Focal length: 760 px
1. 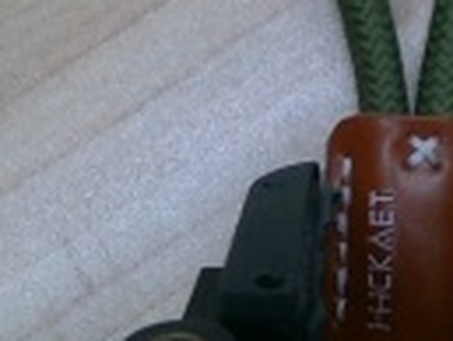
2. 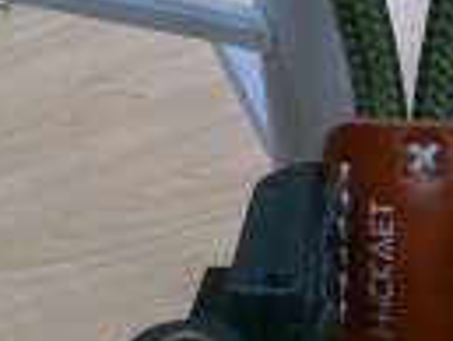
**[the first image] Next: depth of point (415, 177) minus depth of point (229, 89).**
approximately -29 millimeters

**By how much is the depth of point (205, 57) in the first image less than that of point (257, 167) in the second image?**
182 millimeters

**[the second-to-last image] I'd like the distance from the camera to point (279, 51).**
approximately 113 millimeters

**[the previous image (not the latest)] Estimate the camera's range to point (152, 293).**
approximately 114 millimeters

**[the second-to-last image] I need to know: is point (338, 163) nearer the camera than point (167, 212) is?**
yep

